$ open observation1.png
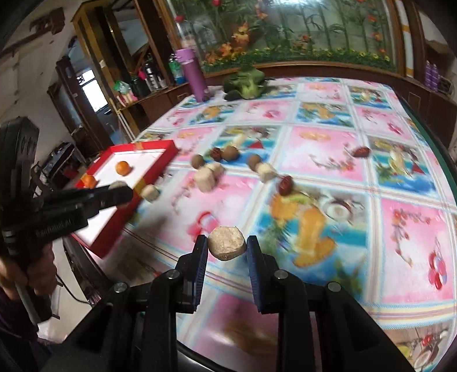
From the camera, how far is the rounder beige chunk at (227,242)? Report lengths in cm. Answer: 11.3 cm
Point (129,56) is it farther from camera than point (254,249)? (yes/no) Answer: Yes
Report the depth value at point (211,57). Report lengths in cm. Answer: 120.3 cm
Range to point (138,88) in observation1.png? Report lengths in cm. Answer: 142.9 cm
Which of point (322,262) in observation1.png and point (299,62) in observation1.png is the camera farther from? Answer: Point (299,62) in observation1.png
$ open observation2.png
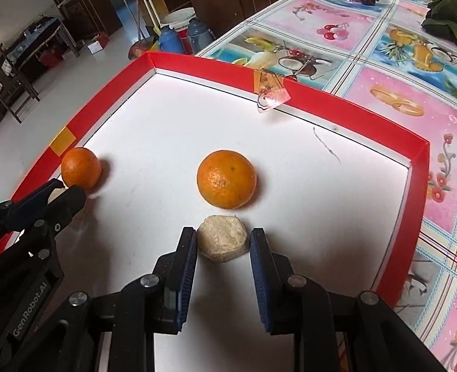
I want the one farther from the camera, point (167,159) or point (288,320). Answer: Point (167,159)
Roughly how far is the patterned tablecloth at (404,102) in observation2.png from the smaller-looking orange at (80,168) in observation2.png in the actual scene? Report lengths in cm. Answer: 26.2 cm
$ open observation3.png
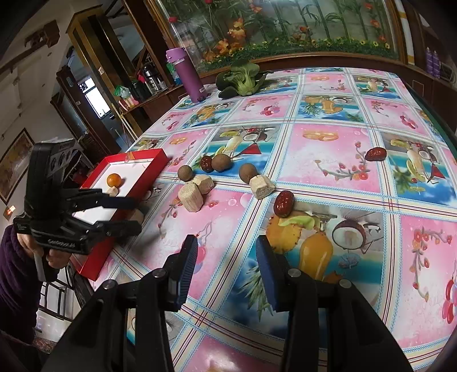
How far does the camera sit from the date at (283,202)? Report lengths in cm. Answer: 15.2 cm
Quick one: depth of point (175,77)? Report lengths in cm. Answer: 125.2 cm
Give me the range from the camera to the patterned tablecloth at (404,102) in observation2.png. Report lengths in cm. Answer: 16.0 cm
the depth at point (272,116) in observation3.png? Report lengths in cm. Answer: 29.1 cm
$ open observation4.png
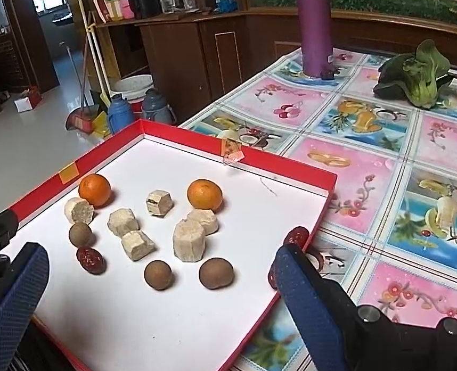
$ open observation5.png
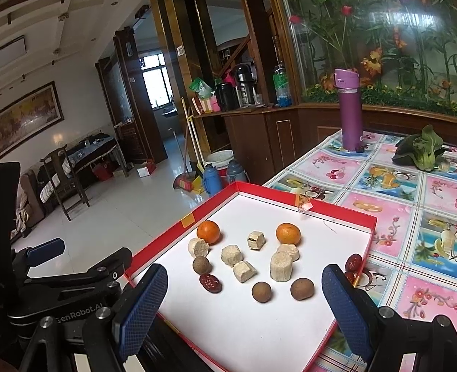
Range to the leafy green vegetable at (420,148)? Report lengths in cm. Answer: 33.4 cm
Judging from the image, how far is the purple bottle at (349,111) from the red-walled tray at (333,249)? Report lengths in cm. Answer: 40.0 cm
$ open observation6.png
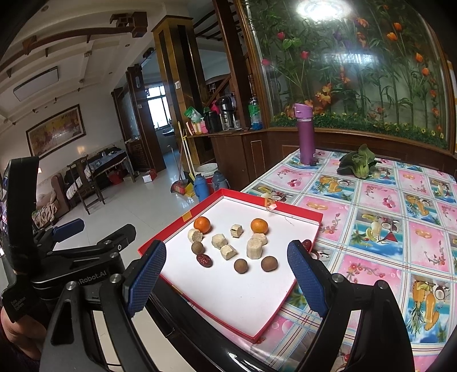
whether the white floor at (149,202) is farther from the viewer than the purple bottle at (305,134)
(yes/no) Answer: Yes
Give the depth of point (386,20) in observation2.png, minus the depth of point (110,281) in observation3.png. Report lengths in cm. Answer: 16.3 cm
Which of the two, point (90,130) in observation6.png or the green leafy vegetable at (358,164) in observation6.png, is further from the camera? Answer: Point (90,130) in observation6.png
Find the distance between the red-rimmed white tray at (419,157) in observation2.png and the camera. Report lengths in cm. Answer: 11.6 cm
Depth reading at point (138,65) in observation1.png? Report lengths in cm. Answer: 157.9 cm
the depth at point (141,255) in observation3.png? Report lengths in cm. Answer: 18.6 cm
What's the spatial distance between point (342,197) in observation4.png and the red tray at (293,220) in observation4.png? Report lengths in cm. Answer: 6.2 cm
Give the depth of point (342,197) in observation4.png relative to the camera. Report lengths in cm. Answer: 31.5 cm
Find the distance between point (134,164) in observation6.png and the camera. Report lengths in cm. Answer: 392.2 cm
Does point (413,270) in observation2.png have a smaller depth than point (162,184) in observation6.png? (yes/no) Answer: Yes
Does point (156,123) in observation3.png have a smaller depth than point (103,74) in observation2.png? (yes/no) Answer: Yes
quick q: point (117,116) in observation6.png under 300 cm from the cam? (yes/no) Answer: No
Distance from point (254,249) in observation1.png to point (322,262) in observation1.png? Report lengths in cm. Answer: 8.3 cm
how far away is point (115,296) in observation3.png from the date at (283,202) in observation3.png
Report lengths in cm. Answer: 14.4 cm
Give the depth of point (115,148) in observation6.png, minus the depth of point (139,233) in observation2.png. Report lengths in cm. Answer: 352.6 cm
